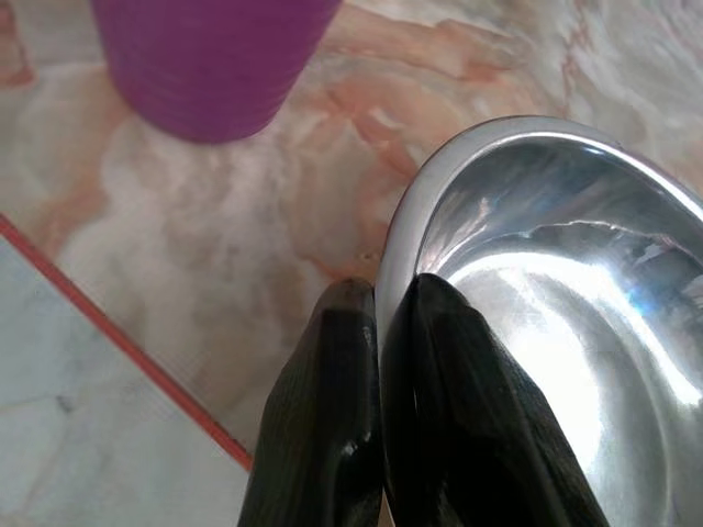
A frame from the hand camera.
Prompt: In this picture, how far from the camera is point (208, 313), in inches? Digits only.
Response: 5.0

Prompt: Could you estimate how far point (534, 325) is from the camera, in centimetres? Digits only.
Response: 15.8

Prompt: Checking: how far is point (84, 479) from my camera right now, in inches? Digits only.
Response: 3.9

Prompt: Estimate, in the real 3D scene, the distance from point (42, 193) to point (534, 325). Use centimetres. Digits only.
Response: 16.0

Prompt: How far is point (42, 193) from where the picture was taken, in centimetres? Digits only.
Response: 12.2

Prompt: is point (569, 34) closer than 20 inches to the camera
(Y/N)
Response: Y

